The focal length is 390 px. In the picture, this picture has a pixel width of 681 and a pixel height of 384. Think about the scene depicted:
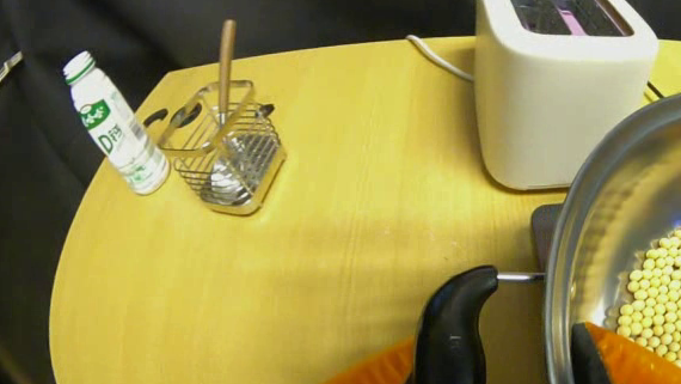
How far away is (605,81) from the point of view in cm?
18.9

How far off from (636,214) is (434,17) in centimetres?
56.1

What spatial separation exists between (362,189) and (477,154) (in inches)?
4.70

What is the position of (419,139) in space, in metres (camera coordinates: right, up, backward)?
(0.083, 0.063, -0.393)

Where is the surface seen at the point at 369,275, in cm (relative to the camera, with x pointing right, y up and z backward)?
(2.0, -7.6, -30.6)

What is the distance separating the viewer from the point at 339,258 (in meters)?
0.33

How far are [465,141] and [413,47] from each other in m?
0.24

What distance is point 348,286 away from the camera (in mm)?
306

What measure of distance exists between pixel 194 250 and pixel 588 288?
0.36 metres

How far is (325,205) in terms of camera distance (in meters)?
0.37

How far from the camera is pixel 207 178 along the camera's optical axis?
1.205 ft

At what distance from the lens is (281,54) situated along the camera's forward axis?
61.6cm

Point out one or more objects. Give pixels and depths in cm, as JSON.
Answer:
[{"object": "table", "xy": [282, 285], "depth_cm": 32.5}]

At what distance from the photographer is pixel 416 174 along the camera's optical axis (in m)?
0.36

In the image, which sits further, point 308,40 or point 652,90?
point 308,40

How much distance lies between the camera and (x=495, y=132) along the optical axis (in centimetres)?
27.3

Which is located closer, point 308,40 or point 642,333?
point 642,333

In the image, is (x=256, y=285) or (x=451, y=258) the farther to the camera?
(x=256, y=285)
